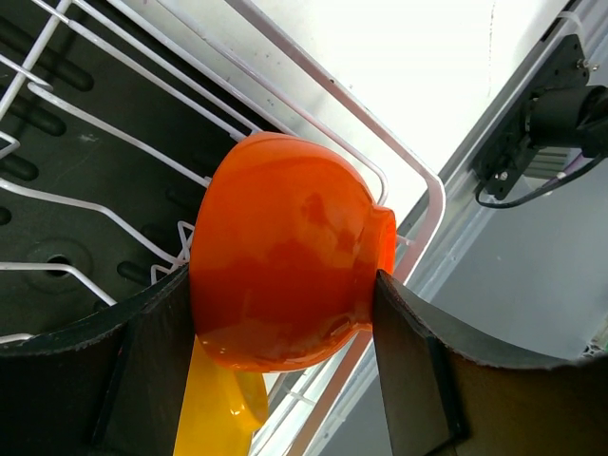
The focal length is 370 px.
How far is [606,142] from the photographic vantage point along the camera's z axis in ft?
1.11

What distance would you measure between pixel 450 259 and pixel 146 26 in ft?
1.21

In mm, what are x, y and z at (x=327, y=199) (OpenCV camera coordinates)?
(9, -11, 137)

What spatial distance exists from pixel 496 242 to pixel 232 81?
36.5cm

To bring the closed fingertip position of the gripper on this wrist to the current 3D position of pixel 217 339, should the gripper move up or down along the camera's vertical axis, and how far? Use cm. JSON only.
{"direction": "down", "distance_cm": 2.3}

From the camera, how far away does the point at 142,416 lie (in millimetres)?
91

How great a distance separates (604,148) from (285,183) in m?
0.36

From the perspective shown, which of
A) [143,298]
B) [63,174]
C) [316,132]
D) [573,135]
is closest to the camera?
[143,298]

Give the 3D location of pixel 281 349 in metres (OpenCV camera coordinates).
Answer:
(-0.008, 0.044, 0.137)

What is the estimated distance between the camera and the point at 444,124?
1.227 feet

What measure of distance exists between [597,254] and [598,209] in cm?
7.9

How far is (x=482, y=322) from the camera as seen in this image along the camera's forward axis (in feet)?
1.58

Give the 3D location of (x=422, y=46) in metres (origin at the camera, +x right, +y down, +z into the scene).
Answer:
(0.110, -0.169, 0.338)

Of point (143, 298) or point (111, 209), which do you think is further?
point (111, 209)

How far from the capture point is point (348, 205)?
0.458ft

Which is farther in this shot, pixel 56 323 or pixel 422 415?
pixel 56 323

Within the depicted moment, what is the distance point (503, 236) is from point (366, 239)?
391 mm

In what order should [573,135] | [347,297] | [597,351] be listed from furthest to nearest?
[597,351] → [573,135] → [347,297]

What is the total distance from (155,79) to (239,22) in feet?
0.27

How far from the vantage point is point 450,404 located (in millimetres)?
66

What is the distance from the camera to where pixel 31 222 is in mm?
216

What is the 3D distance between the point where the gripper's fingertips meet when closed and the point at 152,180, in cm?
13.7

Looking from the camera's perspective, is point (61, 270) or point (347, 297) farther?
point (61, 270)

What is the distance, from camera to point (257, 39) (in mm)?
270

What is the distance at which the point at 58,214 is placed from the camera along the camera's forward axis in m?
0.22

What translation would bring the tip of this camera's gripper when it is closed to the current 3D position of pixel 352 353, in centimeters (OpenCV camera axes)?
(3.2, 4.6, 4.2)

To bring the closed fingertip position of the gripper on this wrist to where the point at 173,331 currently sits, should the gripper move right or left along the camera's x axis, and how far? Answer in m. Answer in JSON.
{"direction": "left", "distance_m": 0.033}
